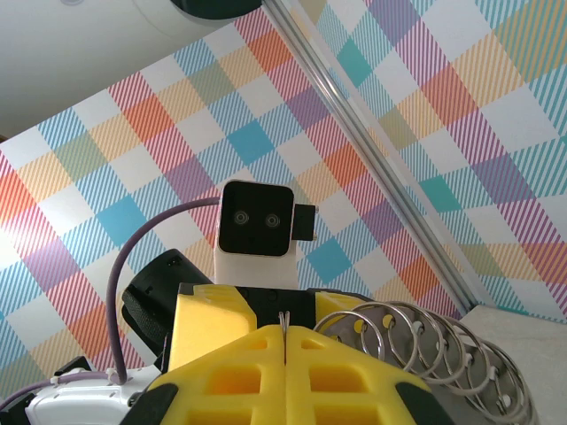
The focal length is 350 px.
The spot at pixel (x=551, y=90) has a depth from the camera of 454 mm.
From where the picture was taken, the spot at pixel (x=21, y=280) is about 740 mm away.
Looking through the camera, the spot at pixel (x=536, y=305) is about 704 mm away.
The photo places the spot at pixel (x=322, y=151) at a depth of 884 mm.
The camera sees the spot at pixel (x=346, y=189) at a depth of 885 mm.
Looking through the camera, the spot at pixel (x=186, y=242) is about 806 mm away.
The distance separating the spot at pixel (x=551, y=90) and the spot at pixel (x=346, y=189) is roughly 481 mm.
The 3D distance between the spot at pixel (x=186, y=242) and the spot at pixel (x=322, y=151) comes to 402 mm.
